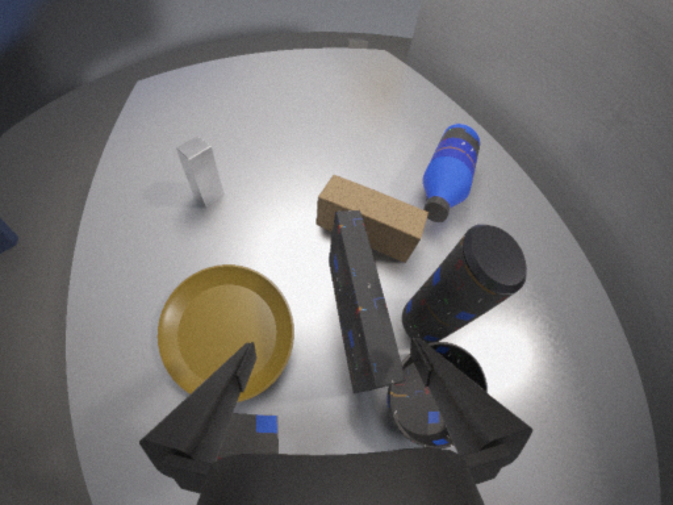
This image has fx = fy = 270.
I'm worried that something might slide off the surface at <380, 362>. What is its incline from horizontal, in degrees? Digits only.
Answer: 0
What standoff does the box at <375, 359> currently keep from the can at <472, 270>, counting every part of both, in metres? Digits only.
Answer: 0.040
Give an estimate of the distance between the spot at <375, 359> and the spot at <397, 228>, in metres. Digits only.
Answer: 0.141
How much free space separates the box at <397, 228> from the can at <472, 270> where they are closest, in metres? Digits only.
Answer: 0.042
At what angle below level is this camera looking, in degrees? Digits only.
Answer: 58
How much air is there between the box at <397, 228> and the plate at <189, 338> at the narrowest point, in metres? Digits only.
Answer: 0.088
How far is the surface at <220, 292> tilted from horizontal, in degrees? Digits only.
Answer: 1
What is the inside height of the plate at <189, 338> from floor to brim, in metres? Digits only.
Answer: 0.011
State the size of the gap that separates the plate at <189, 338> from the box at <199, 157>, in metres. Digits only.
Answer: 0.093
